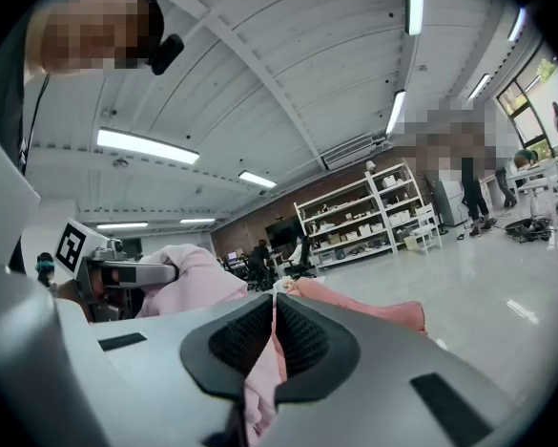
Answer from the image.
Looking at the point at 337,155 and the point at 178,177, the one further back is the point at 337,155.
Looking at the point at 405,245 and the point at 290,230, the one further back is the point at 290,230.
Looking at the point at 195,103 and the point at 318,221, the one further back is the point at 318,221.
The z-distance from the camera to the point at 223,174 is 3.15 meters.
